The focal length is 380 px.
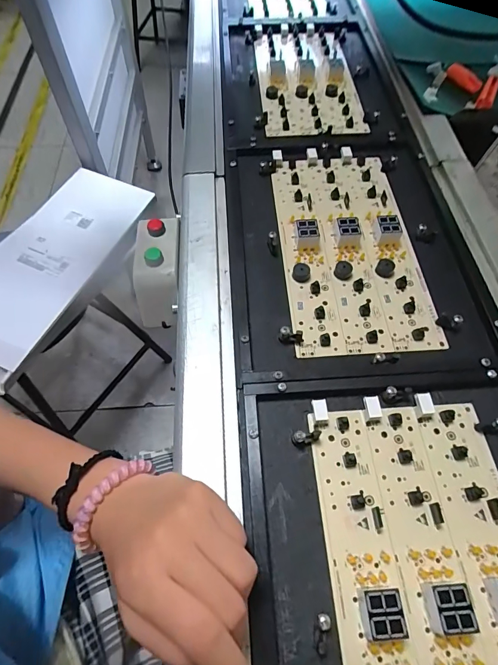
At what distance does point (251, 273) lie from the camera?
377mm

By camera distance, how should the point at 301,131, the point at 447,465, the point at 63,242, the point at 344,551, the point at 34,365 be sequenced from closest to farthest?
the point at 344,551 → the point at 447,465 → the point at 301,131 → the point at 63,242 → the point at 34,365

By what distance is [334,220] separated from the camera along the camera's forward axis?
0.408m

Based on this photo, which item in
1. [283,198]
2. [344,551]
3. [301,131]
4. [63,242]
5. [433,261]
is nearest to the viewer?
[344,551]

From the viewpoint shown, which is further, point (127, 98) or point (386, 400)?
point (127, 98)

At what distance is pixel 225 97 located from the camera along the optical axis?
1.737 ft

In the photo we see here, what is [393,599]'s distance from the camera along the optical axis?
226mm

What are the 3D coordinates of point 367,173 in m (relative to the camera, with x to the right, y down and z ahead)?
(0.137, -0.184, 0.443)

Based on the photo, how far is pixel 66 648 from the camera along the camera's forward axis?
352mm

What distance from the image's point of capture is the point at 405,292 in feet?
1.186

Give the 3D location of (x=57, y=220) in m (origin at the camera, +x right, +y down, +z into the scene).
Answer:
(-0.402, -0.233, 0.801)

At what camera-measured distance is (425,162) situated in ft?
1.488

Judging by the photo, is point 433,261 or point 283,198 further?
point 283,198

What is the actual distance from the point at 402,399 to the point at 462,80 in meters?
0.487

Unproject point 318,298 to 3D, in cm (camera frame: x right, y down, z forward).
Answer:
(6.5, -3.2, 35.9)

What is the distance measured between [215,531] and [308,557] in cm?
8.3

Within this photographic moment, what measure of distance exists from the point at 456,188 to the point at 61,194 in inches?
29.74

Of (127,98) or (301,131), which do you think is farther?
(127,98)

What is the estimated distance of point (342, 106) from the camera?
1.709 feet

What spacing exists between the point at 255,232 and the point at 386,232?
0.437ft

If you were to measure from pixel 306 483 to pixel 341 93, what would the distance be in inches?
19.98

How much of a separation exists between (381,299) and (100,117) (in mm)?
1191

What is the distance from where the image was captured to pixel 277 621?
23.6 centimetres
